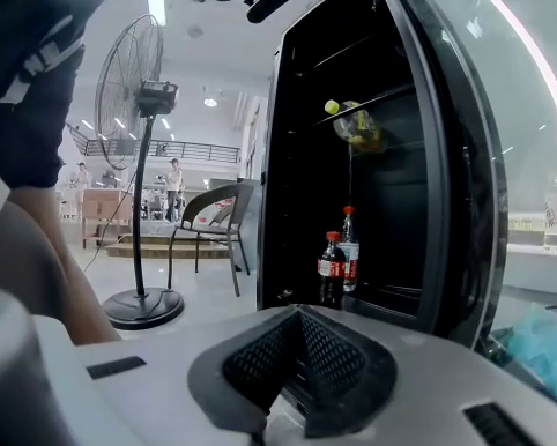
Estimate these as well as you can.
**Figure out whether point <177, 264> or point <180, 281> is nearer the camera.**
point <180, 281>

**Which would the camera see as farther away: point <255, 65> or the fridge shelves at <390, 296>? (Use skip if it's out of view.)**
point <255, 65>

